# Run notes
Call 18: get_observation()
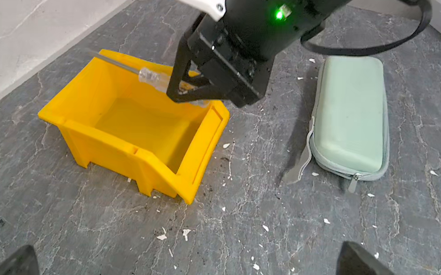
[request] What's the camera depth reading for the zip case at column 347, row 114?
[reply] In this image, the depth of the zip case at column 347, row 114 is roughly 37.7cm.
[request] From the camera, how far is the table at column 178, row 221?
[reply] The z-distance from the camera to the table at column 178, row 221 is 33.0cm.
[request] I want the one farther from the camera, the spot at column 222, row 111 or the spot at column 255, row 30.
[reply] Given the spot at column 222, row 111 and the spot at column 255, row 30, the farther one from the lens is the spot at column 222, row 111.
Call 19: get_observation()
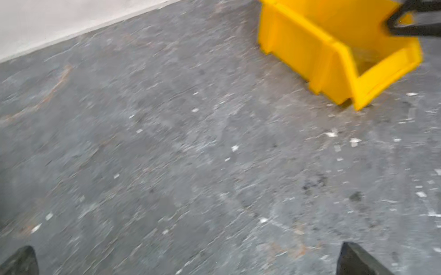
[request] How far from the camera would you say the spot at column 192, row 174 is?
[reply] The range from the camera to the spot at column 192, row 174 is 33.1cm.
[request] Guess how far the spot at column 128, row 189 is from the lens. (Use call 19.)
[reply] The spot at column 128, row 189 sits 31.8cm from the camera.
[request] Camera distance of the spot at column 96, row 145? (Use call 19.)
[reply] The photo places the spot at column 96, row 145 at a depth of 34.6cm.
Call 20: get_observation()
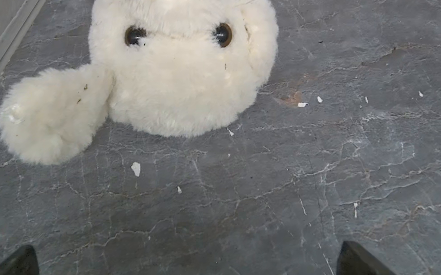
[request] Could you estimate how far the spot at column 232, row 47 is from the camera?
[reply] Relative to the camera, the spot at column 232, row 47 sits at a depth of 18.0cm.
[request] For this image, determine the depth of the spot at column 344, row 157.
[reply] The spot at column 344, row 157 is at a depth of 21.4cm.
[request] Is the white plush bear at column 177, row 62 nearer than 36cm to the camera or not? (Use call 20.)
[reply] yes
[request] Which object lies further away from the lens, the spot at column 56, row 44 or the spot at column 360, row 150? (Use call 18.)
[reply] Seen from the camera, of the spot at column 56, row 44 and the spot at column 360, row 150 the further one is the spot at column 56, row 44.
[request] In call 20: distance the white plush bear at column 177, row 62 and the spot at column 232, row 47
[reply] In the real scene, the white plush bear at column 177, row 62 and the spot at column 232, row 47 are separated by 3.5cm, point to point.
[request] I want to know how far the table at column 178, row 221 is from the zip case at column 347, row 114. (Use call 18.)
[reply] The zip case at column 347, row 114 lies at a distance from the table at column 178, row 221 of about 23.0cm.
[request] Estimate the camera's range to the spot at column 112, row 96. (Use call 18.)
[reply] The spot at column 112, row 96 appears at a camera distance of 39.3cm.
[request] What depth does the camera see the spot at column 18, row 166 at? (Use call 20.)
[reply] The camera is separated from the spot at column 18, row 166 by 20.9cm.
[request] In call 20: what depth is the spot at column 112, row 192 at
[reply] The spot at column 112, row 192 sits 20.0cm from the camera.
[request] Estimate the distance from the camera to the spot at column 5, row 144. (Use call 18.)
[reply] The camera depth at the spot at column 5, row 144 is 38.4cm.
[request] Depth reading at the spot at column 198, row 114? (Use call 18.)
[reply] Measured from the camera, the spot at column 198, row 114 is 37.8cm away.
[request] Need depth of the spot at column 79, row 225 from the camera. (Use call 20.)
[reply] The spot at column 79, row 225 is at a depth of 19.0cm.
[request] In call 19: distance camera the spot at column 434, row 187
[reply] The z-distance from the camera to the spot at column 434, row 187 is 33.5cm.
